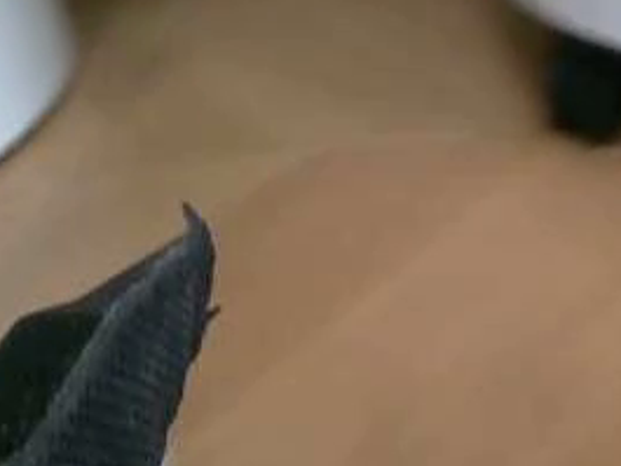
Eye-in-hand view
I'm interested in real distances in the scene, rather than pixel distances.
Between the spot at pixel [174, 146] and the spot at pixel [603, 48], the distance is 12.8 in.
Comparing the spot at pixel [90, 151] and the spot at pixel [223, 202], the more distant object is the spot at pixel [90, 151].
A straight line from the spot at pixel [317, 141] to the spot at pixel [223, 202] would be 2.9 in long.
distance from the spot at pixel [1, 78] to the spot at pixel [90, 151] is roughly 3.4 in
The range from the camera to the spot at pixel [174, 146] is 23.9 in.
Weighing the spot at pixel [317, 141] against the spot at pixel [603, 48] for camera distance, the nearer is the spot at pixel [603, 48].
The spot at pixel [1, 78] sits 25.9 in from the camera.
